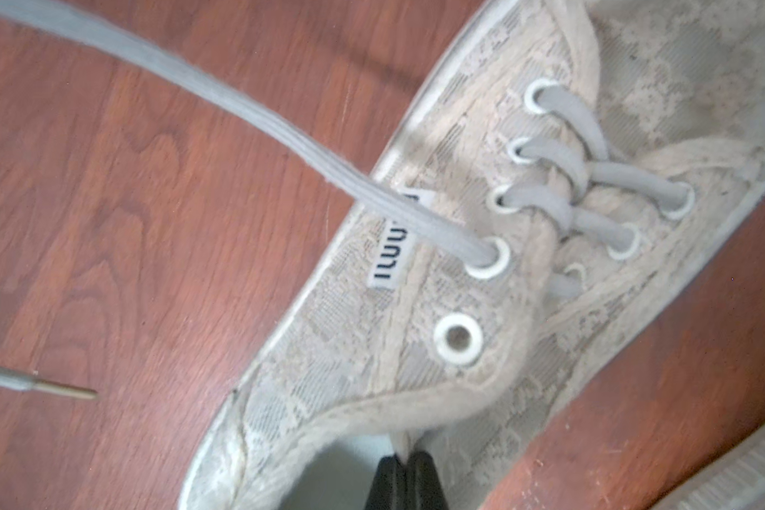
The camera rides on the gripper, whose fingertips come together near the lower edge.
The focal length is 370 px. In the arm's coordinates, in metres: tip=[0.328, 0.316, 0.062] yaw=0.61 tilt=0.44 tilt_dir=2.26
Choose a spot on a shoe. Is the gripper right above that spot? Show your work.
Shoe: at (637, 83)
Going straight down, the gripper lands at: (414, 401)
Gap right in the image ~ 0.064 m
Gap up in the image ~ 0.099 m
Image right, in the arm's axes = (cos(yaw), sin(yaw)) = (cos(0.61), sin(0.61)) = (0.820, 0.573)
Image up, in the arm's axes = (-sin(yaw), cos(yaw)) = (-0.573, 0.820)
Move = gap right * image right + gap up * image up = 0.064 * (0.820, 0.573) + 0.099 * (-0.573, 0.820) = (-0.004, 0.118) m
Goal = tip + move = (0.328, 0.316) + (-0.004, 0.118) = (0.324, 0.434) m
Distance to move = sqrt((-0.004)**2 + 0.118**2) = 0.118 m
Lined up (within 0.02 m)? 0.118 >= 0.02, so no
